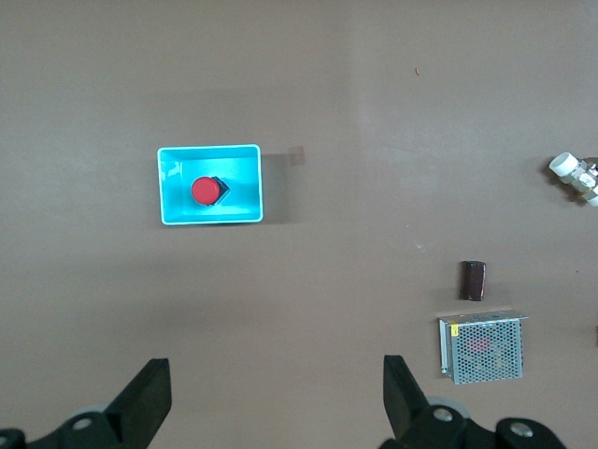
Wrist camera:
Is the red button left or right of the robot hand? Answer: left
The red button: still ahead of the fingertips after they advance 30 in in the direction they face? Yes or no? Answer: no
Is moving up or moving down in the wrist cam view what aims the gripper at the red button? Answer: up
